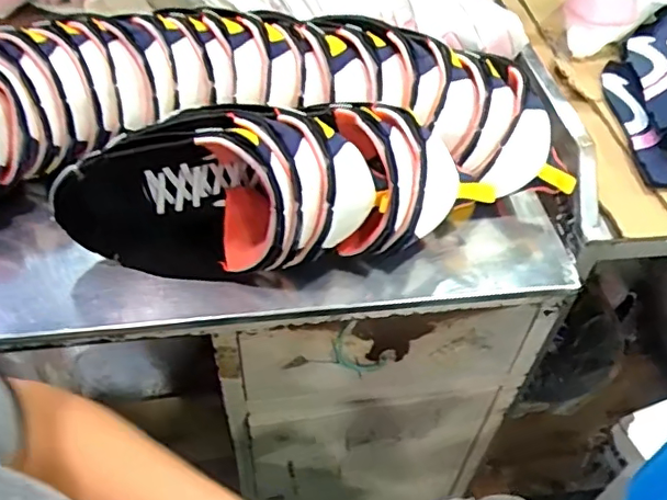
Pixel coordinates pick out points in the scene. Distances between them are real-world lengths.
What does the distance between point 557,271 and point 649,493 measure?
0.880 feet

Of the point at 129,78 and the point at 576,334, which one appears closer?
the point at 129,78

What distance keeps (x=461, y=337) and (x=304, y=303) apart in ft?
0.64

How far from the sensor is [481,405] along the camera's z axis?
0.81m

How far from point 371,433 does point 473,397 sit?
14.4 centimetres

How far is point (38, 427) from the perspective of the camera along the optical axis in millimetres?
407

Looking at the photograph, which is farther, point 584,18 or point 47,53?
point 584,18

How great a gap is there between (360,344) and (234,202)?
20.5cm

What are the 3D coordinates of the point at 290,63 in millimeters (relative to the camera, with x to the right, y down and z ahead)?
(-46, -199, 656)

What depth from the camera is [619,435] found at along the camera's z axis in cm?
66.3

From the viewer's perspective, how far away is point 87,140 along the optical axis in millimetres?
676

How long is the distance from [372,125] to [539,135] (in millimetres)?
187

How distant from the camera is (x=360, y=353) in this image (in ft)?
2.24

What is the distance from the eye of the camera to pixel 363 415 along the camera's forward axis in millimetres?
786

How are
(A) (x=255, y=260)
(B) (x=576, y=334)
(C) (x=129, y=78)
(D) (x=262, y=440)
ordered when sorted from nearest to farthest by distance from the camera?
1. (A) (x=255, y=260)
2. (C) (x=129, y=78)
3. (D) (x=262, y=440)
4. (B) (x=576, y=334)

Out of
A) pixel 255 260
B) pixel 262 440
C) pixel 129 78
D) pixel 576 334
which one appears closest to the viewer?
pixel 255 260

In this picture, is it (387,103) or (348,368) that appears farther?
(348,368)

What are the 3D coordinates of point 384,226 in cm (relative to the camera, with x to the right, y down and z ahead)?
(4.9, -2.3, 59.7)

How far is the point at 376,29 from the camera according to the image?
65.5 centimetres

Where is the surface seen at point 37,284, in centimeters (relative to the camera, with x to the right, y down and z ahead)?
(-29.7, 3.5, 61.9)

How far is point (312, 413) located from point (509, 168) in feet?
1.23

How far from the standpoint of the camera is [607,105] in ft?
2.64

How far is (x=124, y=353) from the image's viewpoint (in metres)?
1.06
